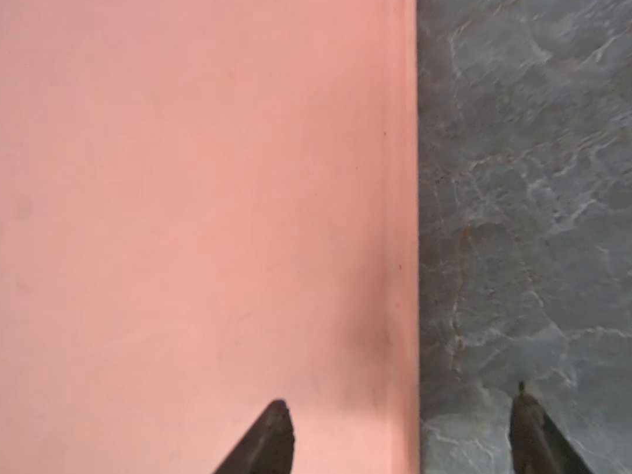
Please report the distance between the lens and point [205, 127].
A) 133 mm
B) 237 mm
A) 133 mm
How far off is point [197, 106] from whoever took this picture?
A) 61 mm
B) 134 mm
C) 28 mm
D) 294 mm
B) 134 mm
What distance separates point [433, 369] from the camera?
A) 167 mm
B) 118 mm
B) 118 mm
Who's closer to the camera, point [474, 257] or point [85, 239]?
A) point [85, 239]
B) point [474, 257]
B) point [474, 257]
Which sits closer to the camera, point [626, 51] or point [29, 35], in this frame?
A) point [29, 35]
B) point [626, 51]
B) point [626, 51]
What distance is there between point [85, 239] and point [433, 369]?
A) 41 mm
B) 70 mm
C) 118 mm
C) 118 mm
